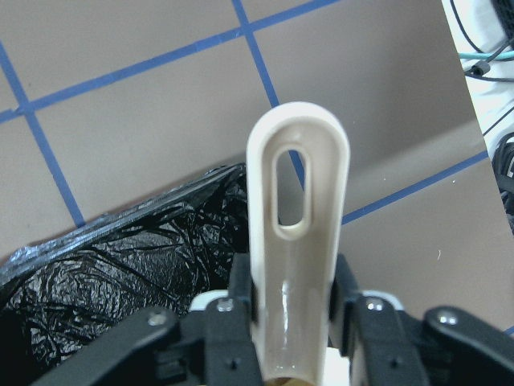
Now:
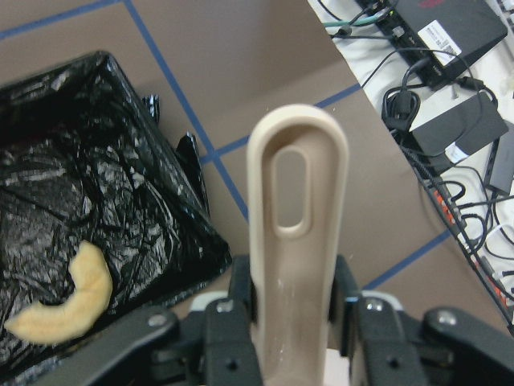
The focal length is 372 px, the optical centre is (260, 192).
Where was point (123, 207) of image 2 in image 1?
hidden
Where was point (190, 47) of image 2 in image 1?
[313, 100]
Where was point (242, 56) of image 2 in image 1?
[368, 114]
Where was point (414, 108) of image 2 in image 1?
out of view
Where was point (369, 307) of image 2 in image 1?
on the gripper
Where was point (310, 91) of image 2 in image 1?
[433, 160]
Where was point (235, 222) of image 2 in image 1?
hidden
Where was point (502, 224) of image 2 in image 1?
out of view
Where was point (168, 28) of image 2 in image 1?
[290, 74]
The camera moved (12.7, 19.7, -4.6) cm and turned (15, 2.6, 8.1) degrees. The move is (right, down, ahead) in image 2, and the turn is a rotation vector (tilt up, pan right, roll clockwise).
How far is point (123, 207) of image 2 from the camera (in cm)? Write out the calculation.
Match in image 1: hidden, so can't triangulate
Depth by eye ≈ 42.3 cm
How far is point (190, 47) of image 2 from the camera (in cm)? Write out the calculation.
Match in image 1: (313, 100)
Lens distortion: small
Without the rotation = (313, 100) rotated by (-15, -2.6, -8.1) degrees = (288, 194)
Disparity in y = 194 − 47 = 147 px
Pixels from centre = 194 − 192 = 2 px
Depth = (focal length × move down − pixels from centre × move ahead) / disparity = (372 × 19.7 − 2 × (-4.6)) / 147 = (7328.4 − (-9.2)) / 147 = 7337.6 / 147 = 49.9 cm
